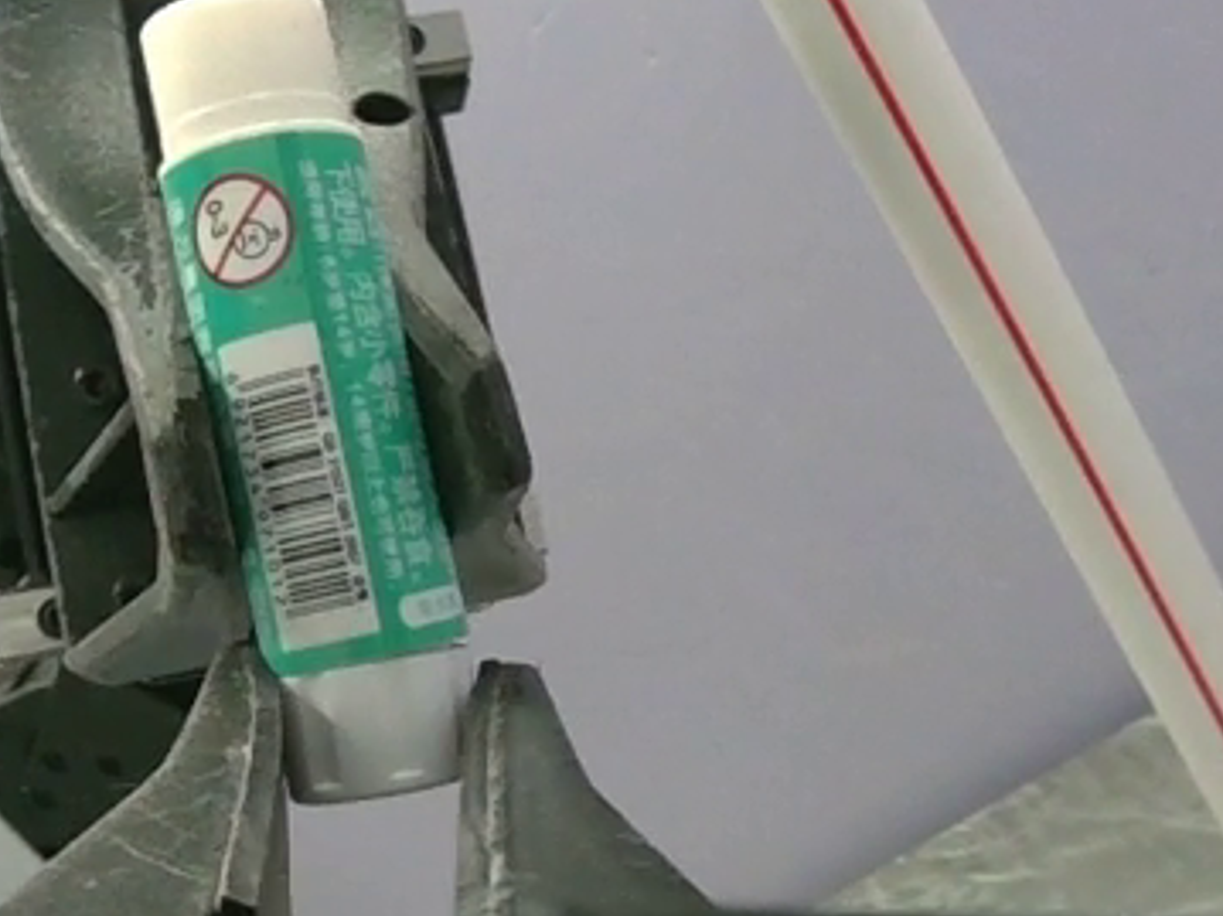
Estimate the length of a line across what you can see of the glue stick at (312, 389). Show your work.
Physical span ≈ 1.8 cm
Edge pixels: (215, 411), (408, 369)
Apparent span = √((408 - 215)² + (411 - 369)²) = 198 px
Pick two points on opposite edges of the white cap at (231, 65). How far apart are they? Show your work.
Physical span ≈ 1.8 cm
Edge pixels: (147, 82), (331, 47)
Apparent span = √((331 - 147)² + (82 - 47)²) = 187 px
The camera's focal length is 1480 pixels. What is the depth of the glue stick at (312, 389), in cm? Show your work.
Depth = focal length · physical span / apparent span = 1480 · 1.8 / 198 = 13.5 cm
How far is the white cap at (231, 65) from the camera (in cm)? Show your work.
Depth = focal length · physical span / apparent span = 1480 · 1.8 / 187 = 14.2 cm
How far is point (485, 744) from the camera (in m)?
0.118
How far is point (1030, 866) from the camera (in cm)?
71.9
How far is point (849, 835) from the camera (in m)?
0.801
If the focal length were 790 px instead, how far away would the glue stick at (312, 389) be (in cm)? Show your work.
Depth = focal length · physical span / apparent span = 790 · 1.8 / 198 = 7.2 cm
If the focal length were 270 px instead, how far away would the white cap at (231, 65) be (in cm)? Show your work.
Depth = focal length · physical span / apparent span = 270 · 1.8 / 187 = 2.6 cm
